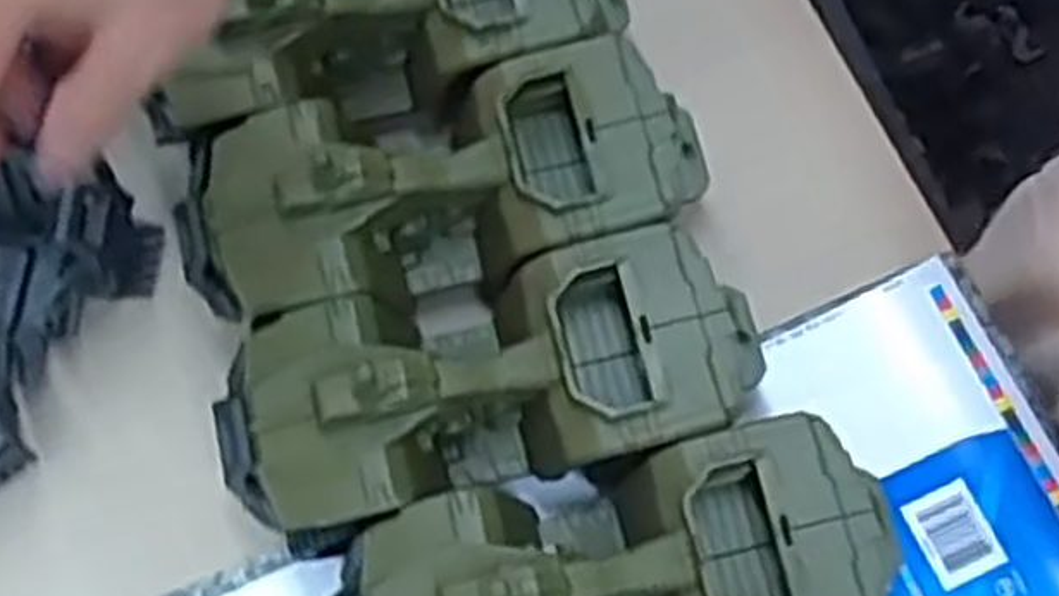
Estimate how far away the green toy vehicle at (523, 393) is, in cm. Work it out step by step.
Opposite edges: (220, 449), (747, 303)
True span ≈ 20.2 cm
Span in the image = √((747 - 220)² + (449 - 303)²) = 547 px
Focal length ≈ 1320 px
Distance from the camera = focal length × true span / span in the image = 1320 × 20.2 / 547 = 48.7 cm
